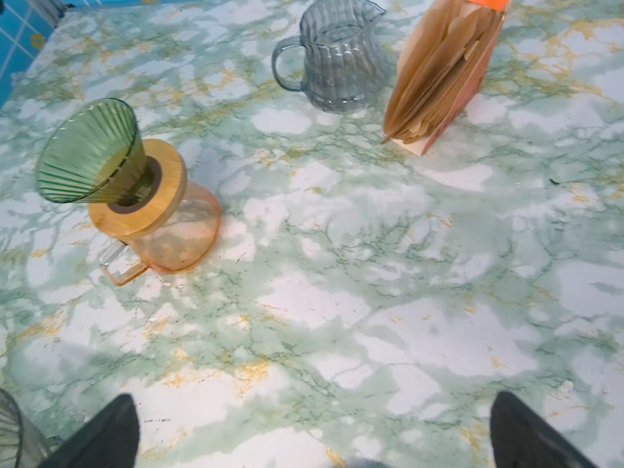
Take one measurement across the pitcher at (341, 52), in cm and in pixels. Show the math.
Real size ≈ 11.4 cm
Edges: (300, 29), (387, 78)
Size in the image = √((387 - 300)² + (78 - 29)²) = 100 px
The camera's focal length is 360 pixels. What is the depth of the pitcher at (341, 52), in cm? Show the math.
Depth = focal length · real size / size in the image = 360 · 11.4 / 100 = 41.0 cm
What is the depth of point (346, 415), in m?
0.307
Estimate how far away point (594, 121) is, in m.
0.366
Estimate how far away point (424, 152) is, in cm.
39.2
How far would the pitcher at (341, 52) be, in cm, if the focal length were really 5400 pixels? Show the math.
Depth = focal length · real size / size in the image = 5400 · 11.4 / 100 = 615.6 cm
